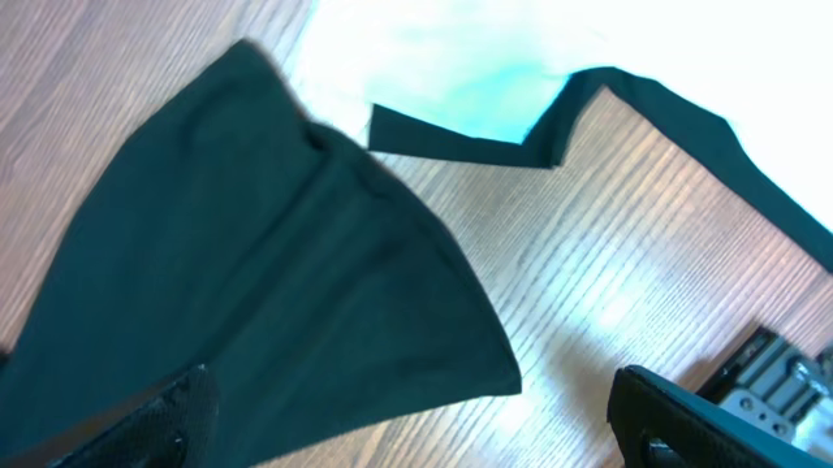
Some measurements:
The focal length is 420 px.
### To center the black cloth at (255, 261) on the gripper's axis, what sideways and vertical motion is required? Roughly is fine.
left: 12 cm; down: 9 cm

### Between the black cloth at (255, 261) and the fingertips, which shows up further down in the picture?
the fingertips

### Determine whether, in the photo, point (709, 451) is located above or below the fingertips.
below

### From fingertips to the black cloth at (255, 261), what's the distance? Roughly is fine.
about 27 cm

